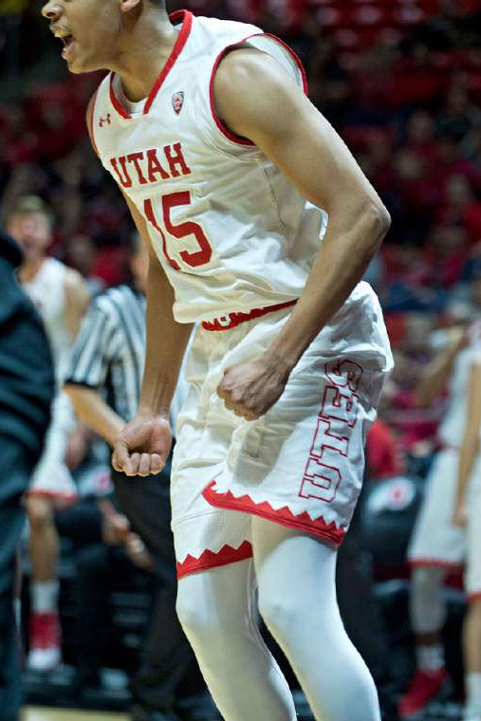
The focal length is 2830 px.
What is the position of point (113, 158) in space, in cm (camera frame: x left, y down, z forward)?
(27, -42, 591)

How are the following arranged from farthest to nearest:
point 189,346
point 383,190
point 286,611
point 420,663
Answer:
point 383,190
point 420,663
point 189,346
point 286,611

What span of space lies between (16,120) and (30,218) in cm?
1389

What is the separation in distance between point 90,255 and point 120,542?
8.09m

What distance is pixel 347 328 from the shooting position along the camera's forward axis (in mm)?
5693

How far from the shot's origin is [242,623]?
566 centimetres

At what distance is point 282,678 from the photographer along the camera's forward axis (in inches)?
226

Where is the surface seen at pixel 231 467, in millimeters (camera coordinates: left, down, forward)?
(17, 210, 5560)

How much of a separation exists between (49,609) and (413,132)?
11.1 m

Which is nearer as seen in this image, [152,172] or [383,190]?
[152,172]

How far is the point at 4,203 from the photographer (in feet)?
76.6

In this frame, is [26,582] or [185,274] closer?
[185,274]

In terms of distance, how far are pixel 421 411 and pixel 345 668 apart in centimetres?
1133

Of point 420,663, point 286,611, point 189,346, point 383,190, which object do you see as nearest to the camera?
point 286,611

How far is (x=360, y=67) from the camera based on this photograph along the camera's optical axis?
26.4 metres

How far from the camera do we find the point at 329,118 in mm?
25480

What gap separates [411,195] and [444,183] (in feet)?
1.00

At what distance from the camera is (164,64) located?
5.79 m

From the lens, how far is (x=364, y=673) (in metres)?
5.43

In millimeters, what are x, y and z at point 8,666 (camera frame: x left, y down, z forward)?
(315, 414, 3830)

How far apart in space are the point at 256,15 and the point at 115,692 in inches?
538

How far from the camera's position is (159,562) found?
11010 mm

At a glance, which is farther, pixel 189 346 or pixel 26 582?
pixel 26 582
